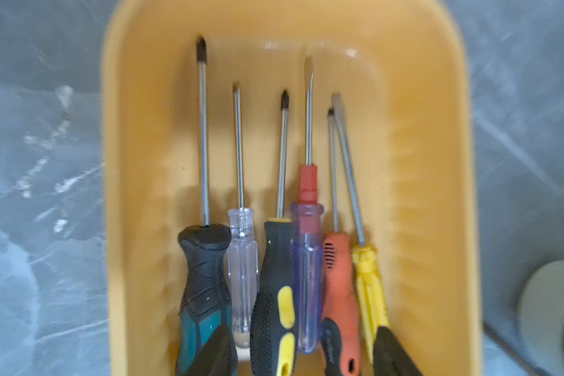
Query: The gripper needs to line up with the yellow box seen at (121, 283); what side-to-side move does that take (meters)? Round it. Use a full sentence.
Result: Centering the tool tip on the yellow box seen at (121, 283) calls for a sideways translation of 0.07 m left.
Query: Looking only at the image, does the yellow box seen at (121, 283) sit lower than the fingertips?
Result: No.
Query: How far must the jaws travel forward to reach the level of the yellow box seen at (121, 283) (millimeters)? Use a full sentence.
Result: The forward distance from the fingertips along the gripper's axis to the yellow box seen at (121, 283) is 29 mm.
